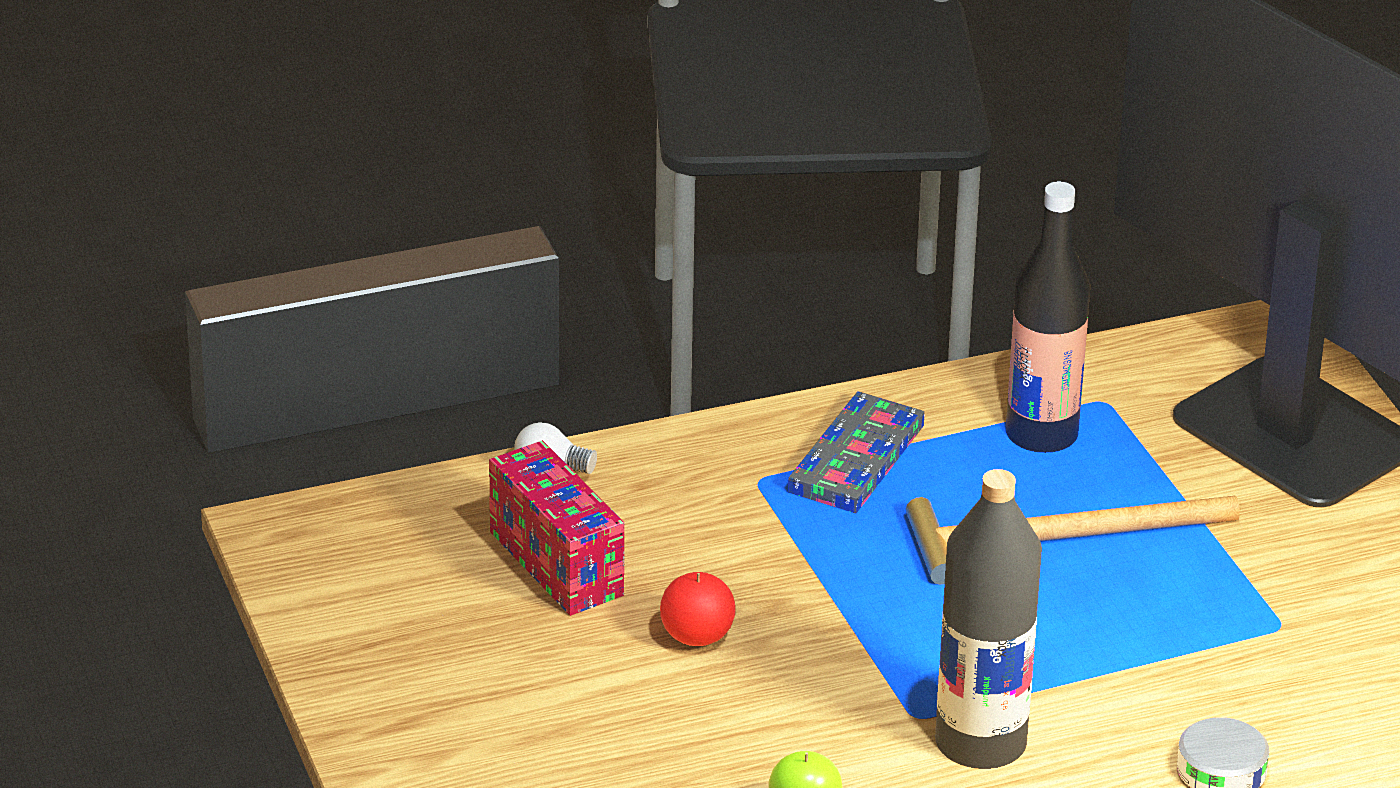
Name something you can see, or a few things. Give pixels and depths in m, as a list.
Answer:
- hammer [1074, 523]: 4.574 m
- box [557, 527]: 4.440 m

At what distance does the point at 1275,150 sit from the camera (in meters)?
4.587

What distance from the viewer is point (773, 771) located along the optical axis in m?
4.220

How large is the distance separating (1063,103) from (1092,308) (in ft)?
1.795

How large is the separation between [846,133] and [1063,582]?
1.612 m

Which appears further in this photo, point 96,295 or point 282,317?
point 96,295

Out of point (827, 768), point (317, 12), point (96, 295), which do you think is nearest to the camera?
point (827, 768)

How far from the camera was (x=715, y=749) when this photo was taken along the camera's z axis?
4.318 m

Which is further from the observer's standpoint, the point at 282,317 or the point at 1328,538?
the point at 282,317

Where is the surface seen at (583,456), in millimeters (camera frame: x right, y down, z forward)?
(-119, 64, 4630)

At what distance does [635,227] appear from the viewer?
6.677 meters

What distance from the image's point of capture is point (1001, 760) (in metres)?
4.300

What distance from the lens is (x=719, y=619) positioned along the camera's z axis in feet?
14.459

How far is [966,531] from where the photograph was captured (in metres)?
4.175

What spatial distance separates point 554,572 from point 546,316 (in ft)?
5.974

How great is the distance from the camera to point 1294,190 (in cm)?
458.8

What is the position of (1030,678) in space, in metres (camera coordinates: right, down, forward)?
(0.311, 0.267, 4.272)

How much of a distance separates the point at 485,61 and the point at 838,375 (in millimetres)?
973
